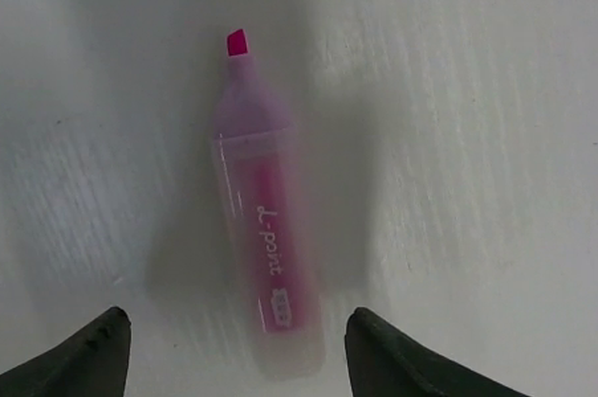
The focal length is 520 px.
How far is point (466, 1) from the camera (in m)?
0.132
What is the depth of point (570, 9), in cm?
13.2
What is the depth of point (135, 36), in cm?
13.6
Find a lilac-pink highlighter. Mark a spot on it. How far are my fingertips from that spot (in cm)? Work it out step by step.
Where the fingertips would meet: pixel (237, 323), depth ≈ 14.9 cm
Lilac-pink highlighter: pixel (256, 162), depth ≈ 13.7 cm
Ahead = object depth - fingertip depth = 13.7 - 14.9 = -1.2 cm
Right of the fingertips ≈ 0.5 cm
Down from the fingertips ≈ -4.4 cm
Distance = √(ahead² + right² + down²) = √((-1.2)² + 0.5² + (-4.4)²) = 4.6 cm
